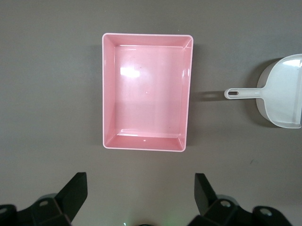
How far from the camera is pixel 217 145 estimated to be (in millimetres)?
627

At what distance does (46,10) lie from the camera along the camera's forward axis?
57.2 cm

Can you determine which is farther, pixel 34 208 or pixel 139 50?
pixel 139 50

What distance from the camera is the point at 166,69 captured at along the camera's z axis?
0.591 metres

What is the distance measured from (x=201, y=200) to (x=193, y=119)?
500 millimetres

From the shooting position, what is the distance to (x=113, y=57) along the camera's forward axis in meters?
0.578

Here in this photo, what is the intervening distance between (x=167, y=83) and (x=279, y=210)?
61.6cm

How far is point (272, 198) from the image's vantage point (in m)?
0.653

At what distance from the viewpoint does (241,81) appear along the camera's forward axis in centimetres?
59.2

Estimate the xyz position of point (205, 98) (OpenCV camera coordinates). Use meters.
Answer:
(0.173, -0.054, 0.604)

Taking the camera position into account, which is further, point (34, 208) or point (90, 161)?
point (90, 161)

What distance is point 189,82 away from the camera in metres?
0.514

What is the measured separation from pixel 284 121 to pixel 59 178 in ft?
2.656

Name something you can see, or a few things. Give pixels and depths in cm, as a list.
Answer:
- empty pink bin (146,91): 60.5 cm
- beige dustpan (284,91): 59.1 cm

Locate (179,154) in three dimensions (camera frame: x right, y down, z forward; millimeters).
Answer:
(96, 138, 635)

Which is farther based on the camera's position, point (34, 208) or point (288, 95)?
point (288, 95)

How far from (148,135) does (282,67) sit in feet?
1.604

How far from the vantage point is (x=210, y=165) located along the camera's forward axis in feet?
2.095
